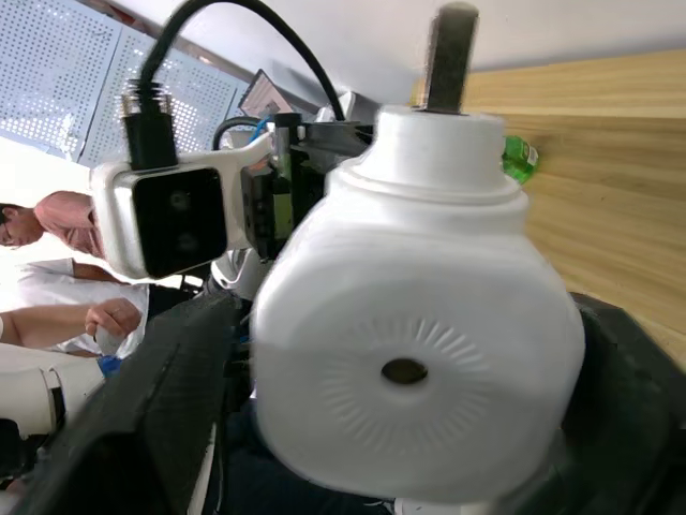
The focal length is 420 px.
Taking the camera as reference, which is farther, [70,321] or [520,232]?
[70,321]

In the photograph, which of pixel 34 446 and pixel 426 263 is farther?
pixel 34 446

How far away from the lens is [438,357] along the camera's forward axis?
0.241 ft

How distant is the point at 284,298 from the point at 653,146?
338 mm

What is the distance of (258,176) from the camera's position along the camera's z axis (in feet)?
0.52

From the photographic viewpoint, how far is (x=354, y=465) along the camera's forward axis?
84mm

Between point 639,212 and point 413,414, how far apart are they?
0.970 ft

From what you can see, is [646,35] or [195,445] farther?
[646,35]

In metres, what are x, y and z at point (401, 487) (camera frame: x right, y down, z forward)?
(0.012, 0.047, 0.085)

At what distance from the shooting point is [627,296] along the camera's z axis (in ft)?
0.92

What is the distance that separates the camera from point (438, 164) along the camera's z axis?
67mm

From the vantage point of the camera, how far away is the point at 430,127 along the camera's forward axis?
0.215 ft

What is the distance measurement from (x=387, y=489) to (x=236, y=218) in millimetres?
125

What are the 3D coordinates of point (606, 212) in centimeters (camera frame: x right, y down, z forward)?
(20.0, -3.3, 31.3)

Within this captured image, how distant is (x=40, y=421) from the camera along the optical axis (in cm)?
29.0

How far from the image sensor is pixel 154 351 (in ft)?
0.23

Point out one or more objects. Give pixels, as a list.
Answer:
- person (64, 220)

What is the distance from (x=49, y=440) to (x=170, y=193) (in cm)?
24.9
